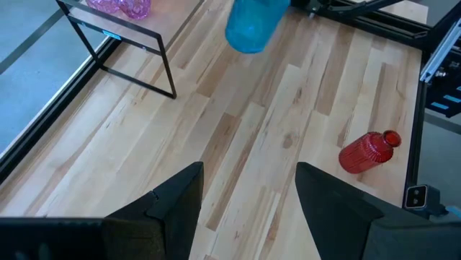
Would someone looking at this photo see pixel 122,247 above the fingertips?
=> No.
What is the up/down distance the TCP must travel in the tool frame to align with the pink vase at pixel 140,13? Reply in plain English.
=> 11.3 cm up.
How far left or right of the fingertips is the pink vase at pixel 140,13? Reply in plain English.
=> Roughly 17.6 cm to the left for the pink vase at pixel 140,13.
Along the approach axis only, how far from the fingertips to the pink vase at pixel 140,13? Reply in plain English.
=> That'd be 36.3 cm.
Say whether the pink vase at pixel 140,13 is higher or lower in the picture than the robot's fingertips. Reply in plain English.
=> The pink vase at pixel 140,13 is higher in the picture.
